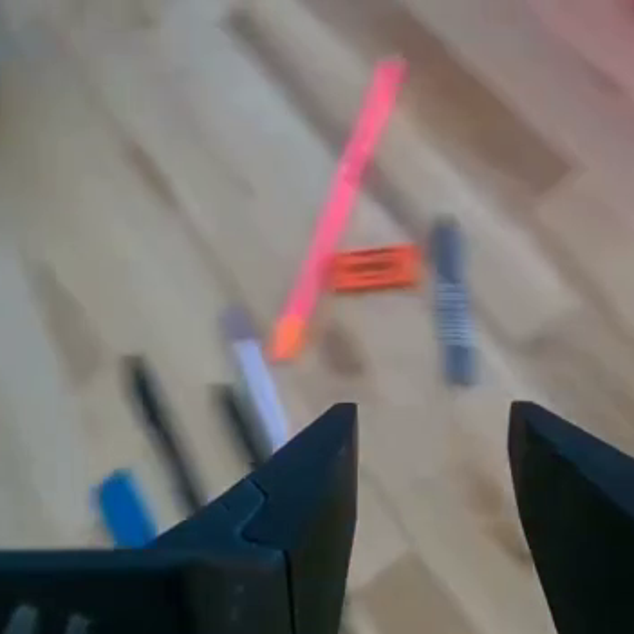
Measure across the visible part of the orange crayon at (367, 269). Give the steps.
Actual size ≈ 4.9 cm
Edges: (330, 272), (420, 265)
Size in pixels = √((420 - 330)² + (272 - 265)²) = 90 px
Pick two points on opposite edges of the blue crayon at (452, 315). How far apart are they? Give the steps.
Actual size ≈ 8.8 cm
Edges: (443, 217), (460, 386)
Size in pixels = √((460 - 443)² + (386 - 217)²) = 170 px
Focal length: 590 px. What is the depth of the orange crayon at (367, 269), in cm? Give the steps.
Depth = focal length · actual size / size in pixels = 590 · 4.9 / 90 = 32.1 cm
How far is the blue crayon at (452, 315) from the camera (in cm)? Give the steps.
Depth = focal length · actual size / size in pixels = 590 · 8.8 / 170 = 30.5 cm
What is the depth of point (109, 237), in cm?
37.0
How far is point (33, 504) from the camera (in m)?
0.35
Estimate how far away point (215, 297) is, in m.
0.34
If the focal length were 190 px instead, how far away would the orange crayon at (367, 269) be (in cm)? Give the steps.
Depth = focal length · actual size / size in pixels = 190 · 4.9 / 90 = 10.3 cm
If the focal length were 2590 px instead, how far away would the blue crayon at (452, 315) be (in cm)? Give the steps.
Depth = focal length · actual size / size in pixels = 2590 · 8.8 / 170 = 134.1 cm
